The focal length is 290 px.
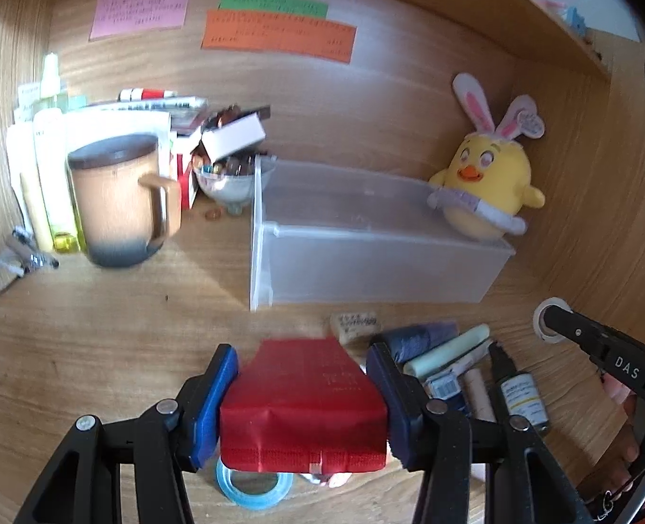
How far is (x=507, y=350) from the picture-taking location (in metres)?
0.240

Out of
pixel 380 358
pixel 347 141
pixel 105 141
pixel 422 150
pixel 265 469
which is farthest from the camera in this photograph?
pixel 422 150

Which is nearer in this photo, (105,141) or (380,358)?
(380,358)

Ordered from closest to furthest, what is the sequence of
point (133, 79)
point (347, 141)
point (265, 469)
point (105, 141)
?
point (265, 469) < point (105, 141) < point (133, 79) < point (347, 141)

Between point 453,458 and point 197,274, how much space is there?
0.244 meters

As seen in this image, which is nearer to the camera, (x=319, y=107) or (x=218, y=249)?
(x=218, y=249)

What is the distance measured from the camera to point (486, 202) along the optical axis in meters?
0.368

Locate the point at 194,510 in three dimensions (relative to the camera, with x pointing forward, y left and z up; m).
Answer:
(0.096, 0.063, -0.126)

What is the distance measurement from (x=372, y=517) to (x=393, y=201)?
1.165ft

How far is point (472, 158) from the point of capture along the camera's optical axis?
15.11 inches

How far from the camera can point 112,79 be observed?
26.1cm

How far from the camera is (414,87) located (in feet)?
1.306

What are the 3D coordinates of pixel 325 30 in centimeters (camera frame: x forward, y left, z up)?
(31.3, -1.0, 32.6)

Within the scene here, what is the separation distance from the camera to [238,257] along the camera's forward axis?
27.9cm

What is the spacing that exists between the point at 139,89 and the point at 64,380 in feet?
1.164

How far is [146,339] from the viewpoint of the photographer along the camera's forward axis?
17.7cm

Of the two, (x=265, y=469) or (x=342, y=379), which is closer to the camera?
(x=265, y=469)

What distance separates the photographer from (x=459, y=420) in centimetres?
6.6

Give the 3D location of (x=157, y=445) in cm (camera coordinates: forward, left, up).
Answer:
(5.3, 4.0, -4.5)

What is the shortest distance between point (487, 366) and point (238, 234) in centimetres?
28.5

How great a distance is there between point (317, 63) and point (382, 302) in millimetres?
333

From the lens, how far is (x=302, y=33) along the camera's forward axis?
12.21 inches

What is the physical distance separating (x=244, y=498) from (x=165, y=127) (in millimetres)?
296
